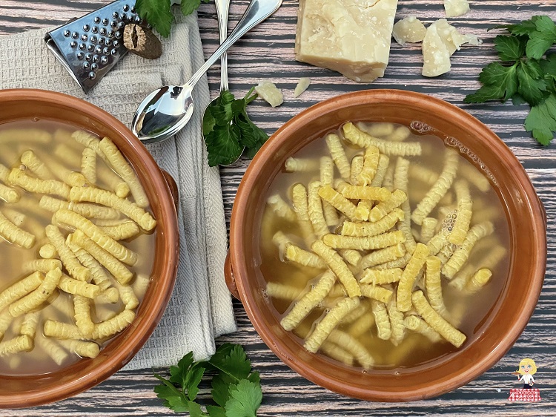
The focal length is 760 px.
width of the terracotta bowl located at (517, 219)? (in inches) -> 8.0 inches
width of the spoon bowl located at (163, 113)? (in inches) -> 1.3 inches
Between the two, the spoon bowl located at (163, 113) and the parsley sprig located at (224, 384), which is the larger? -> The parsley sprig
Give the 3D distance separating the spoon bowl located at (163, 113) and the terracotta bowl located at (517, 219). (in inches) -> 10.2 inches
